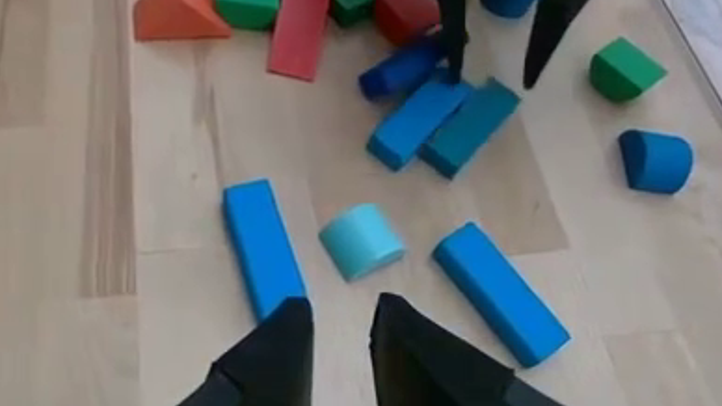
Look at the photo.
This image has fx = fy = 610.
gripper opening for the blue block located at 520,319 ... 2.8 centimeters.
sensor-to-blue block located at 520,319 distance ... 29.6 centimeters.
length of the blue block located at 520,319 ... 7.4 centimeters.
